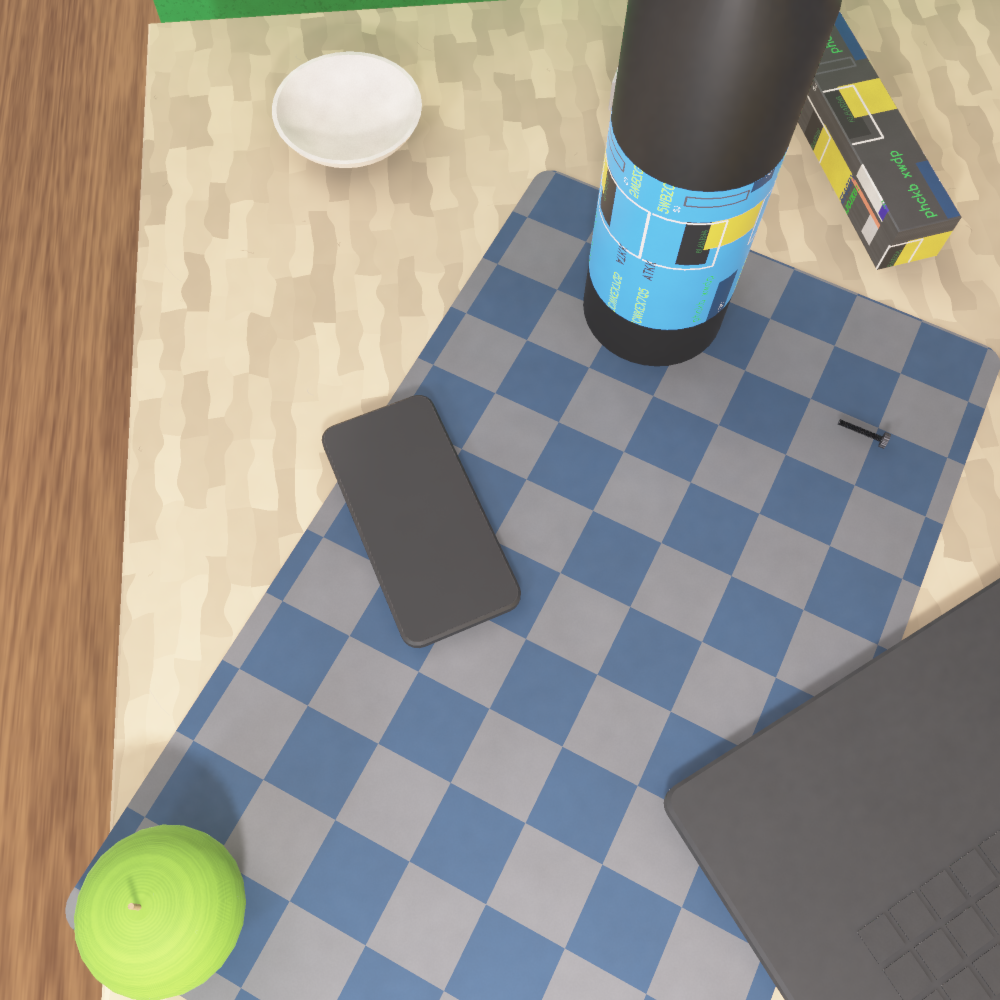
- Is the bolt at pixel x=867, y=433 farther from the camera than the bowl at pixel x=347, y=109, or is it the other way around?
- The bowl
- Depth estimate for the box at pixel x=874, y=158, please.
- 63.3 cm
- So how far is the bowl at pixel x=347, y=109 from the phone at pixel x=420, y=521?
- 31.6 cm
- Is the phone at pixel x=420, y=521 farther from the camera than the spot at x=19, y=524? Yes or no?
- No
- Which one is more distant from the lens: the spot at x=77, y=600 or the spot at x=797, y=603?
- The spot at x=77, y=600
- What is the true 3D distance from the bolt at pixel x=867, y=433 to the spot at x=715, y=318?
- 11.2 cm
